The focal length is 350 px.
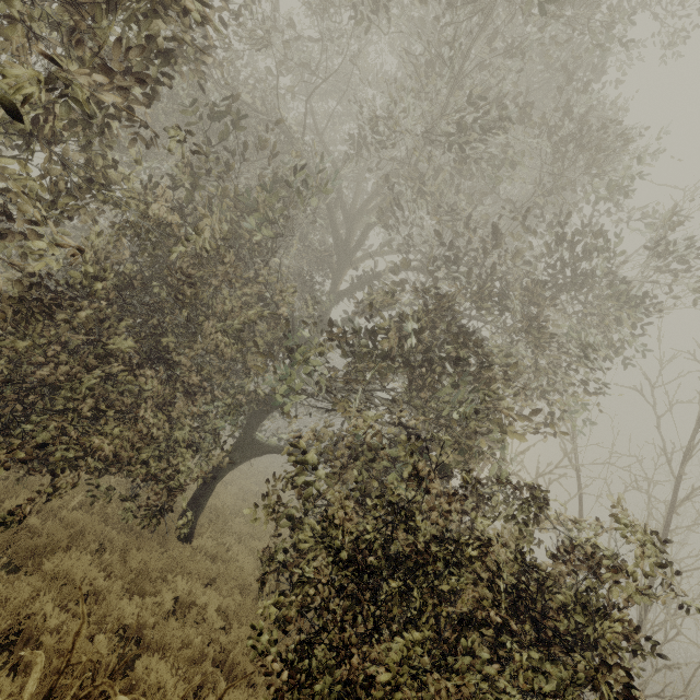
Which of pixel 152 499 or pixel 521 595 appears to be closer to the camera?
pixel 521 595

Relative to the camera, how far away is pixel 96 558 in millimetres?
6273

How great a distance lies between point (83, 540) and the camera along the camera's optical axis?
5949 millimetres

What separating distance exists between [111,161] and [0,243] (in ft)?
5.49

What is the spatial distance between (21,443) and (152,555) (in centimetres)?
311

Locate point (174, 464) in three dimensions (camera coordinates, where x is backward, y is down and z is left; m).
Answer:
(-6.42, 2.10, 3.22)

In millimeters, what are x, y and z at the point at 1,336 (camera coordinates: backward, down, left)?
(-4785, -187, 4763)

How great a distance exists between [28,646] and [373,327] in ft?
18.9

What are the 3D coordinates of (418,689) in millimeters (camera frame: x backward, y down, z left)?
(-3160, 3066, -617)

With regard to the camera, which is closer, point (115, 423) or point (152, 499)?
point (115, 423)

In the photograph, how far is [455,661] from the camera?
2.98 metres

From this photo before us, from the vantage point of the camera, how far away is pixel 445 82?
6254 mm

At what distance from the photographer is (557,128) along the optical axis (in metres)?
6.67

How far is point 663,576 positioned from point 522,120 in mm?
7734

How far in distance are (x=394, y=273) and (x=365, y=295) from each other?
941 mm

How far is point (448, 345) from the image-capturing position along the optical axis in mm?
5156

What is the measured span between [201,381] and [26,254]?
3.55 m

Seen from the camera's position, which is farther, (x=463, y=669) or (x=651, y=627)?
(x=651, y=627)

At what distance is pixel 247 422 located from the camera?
29.4 ft

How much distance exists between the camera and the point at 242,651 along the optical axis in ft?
17.6

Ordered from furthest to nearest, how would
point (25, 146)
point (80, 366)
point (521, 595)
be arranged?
point (80, 366), point (25, 146), point (521, 595)

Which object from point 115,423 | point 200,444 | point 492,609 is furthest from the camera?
point 200,444

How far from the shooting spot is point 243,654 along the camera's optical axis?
5.52m
